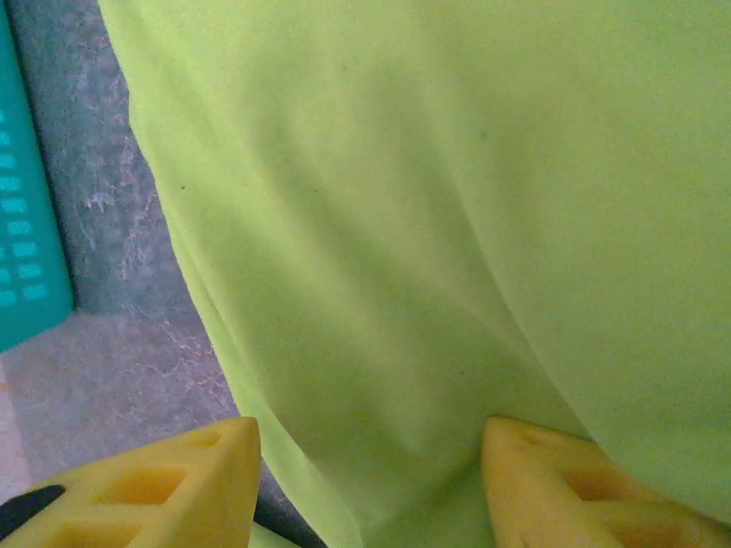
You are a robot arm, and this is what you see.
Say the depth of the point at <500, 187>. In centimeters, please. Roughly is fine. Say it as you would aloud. Eight centimetres.
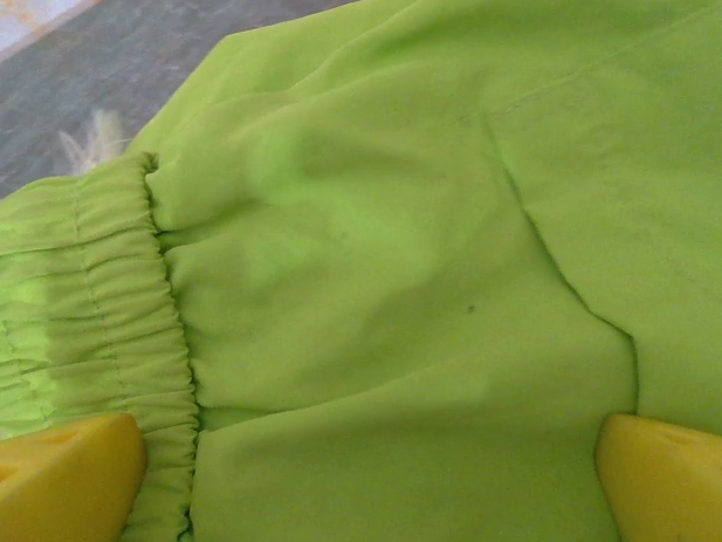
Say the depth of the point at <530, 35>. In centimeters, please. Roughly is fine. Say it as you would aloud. Eleven centimetres.
